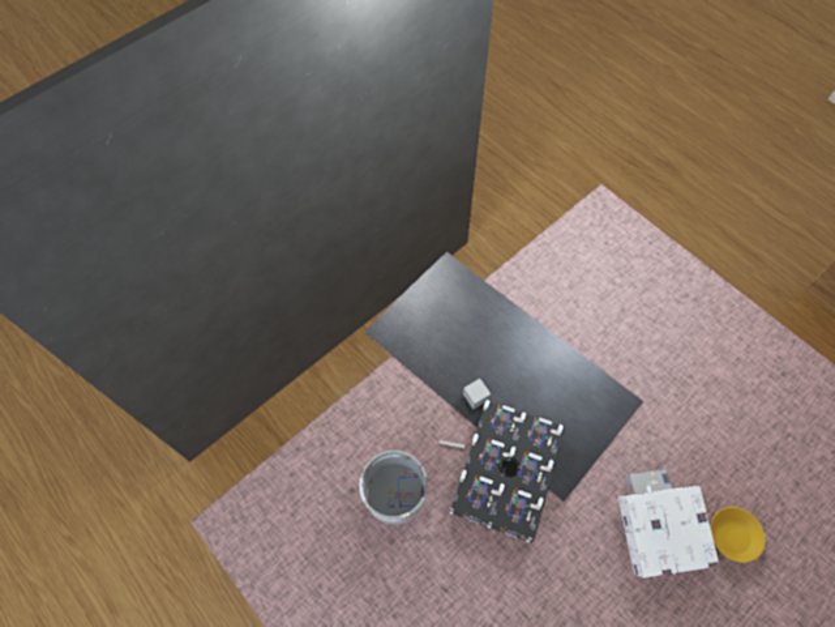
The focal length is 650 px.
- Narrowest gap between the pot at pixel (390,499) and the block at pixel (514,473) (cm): 4.3
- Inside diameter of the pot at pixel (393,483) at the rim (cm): 9.8
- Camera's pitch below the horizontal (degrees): 63
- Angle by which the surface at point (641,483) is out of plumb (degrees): 90
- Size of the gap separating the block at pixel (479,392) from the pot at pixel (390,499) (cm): 14.3
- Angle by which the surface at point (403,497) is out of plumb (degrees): 90
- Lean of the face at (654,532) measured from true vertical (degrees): 79
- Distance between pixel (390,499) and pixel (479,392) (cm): 22.9
